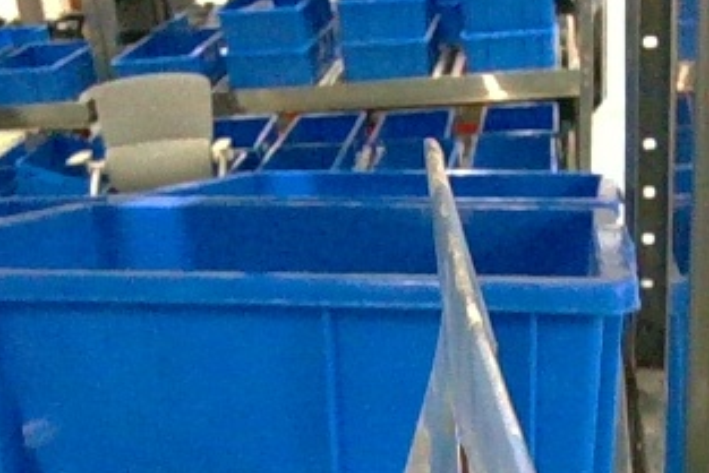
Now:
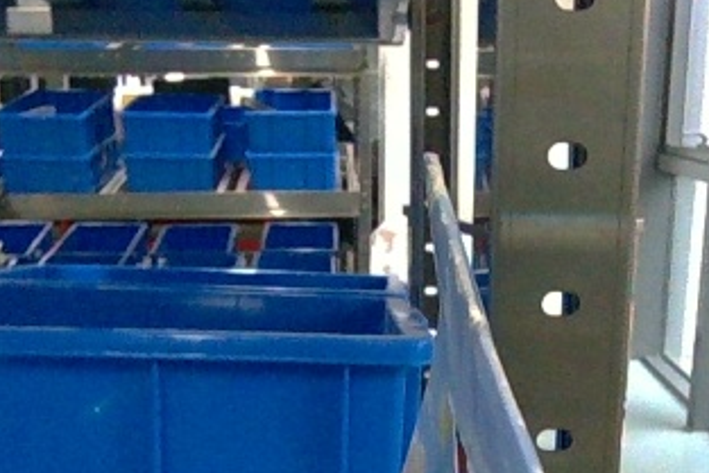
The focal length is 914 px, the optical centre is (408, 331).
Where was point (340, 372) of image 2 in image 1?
[527, 320]
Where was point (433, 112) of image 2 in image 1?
out of view
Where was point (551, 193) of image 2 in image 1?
out of view
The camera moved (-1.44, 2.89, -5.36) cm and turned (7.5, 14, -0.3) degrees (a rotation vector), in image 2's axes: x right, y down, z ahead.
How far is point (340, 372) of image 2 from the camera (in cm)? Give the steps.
In image 1: (527, 320)
Lens distortion: small
With the camera's turn undone = (527, 320) rotated by (-7.5, -14, 0.3) degrees = (302, 441)
Shift in y = 441 - 372 = 69 px
Pixels from centre = 441 - 331 = 110 px
Depth = (focal length × move down - pixels from centre × move ahead) / shift = (914 × 2.89 - 110 × (-5.36)) / 69 = (2641.46 - (-589.6)) / 69 = 3231.06 / 69 = 46.8 cm
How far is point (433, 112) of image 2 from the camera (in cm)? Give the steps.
In image 1: out of view, so can't triangulate
Depth ≈ 91.2 cm
